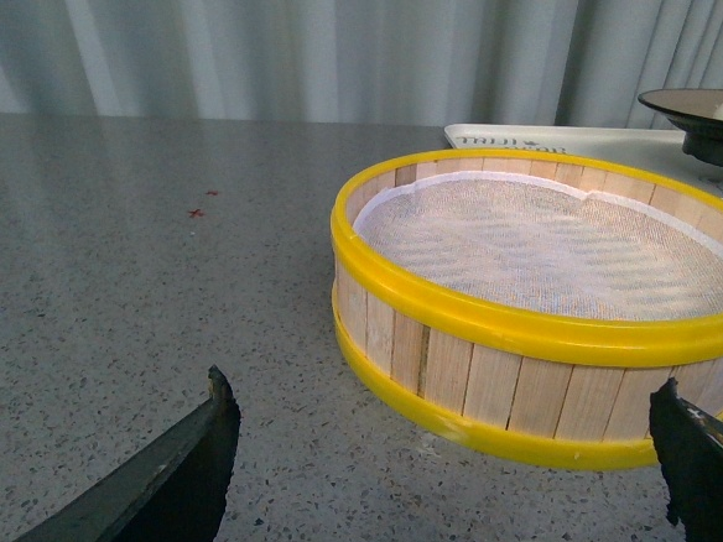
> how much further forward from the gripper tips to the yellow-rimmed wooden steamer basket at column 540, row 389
~0.061 m.
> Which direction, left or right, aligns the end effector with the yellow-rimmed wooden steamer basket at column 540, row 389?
Right.
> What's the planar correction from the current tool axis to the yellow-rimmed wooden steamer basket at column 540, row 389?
Right 0.043 m, then down 0.046 m.
